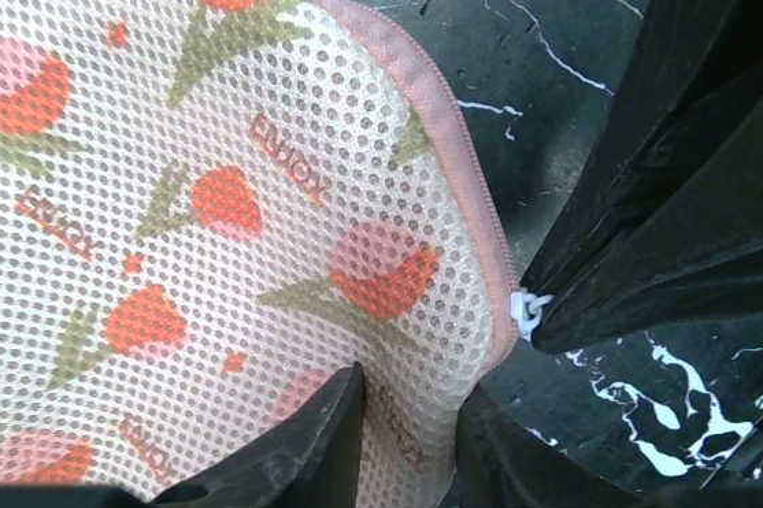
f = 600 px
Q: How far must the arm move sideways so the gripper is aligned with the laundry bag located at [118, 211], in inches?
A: Left by 2.8 inches
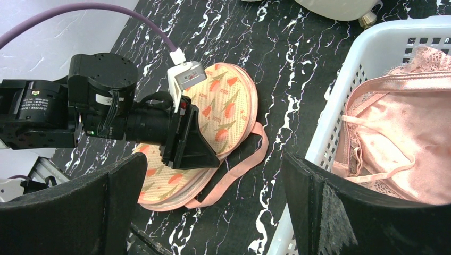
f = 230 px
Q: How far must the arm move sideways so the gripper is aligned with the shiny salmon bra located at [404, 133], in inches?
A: Right by 7.4 inches
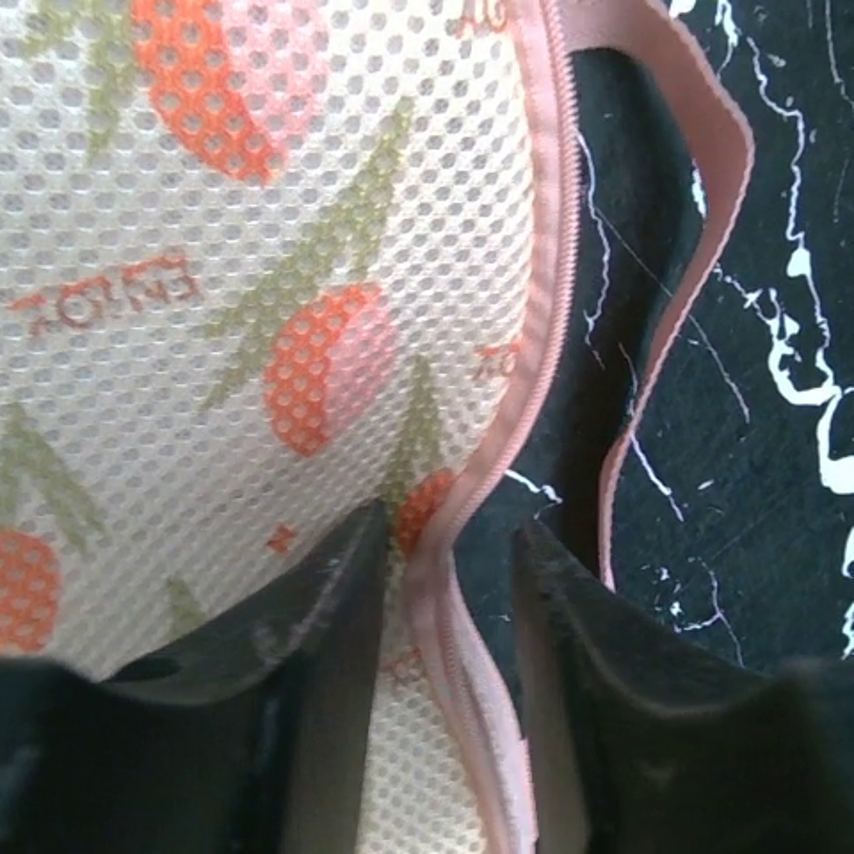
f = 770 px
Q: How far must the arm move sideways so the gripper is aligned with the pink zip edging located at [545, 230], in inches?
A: Right by 0.6 inches
